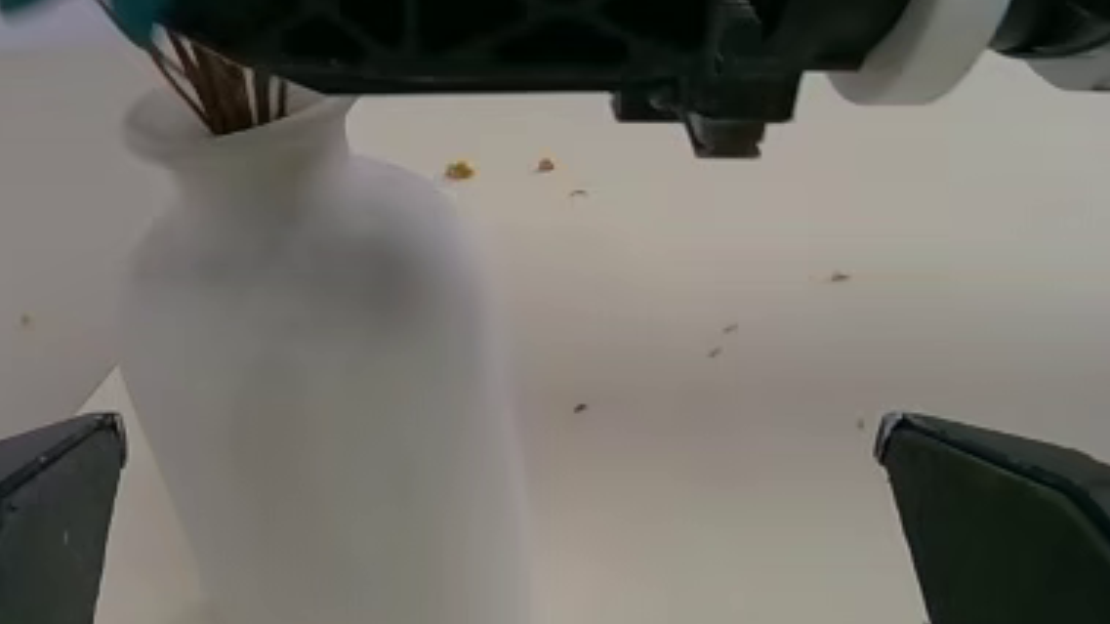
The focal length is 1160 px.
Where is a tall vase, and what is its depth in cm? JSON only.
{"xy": [311, 370], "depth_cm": 21.1}
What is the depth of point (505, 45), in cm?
13.3
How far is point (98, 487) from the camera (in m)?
0.10
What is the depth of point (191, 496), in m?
0.23
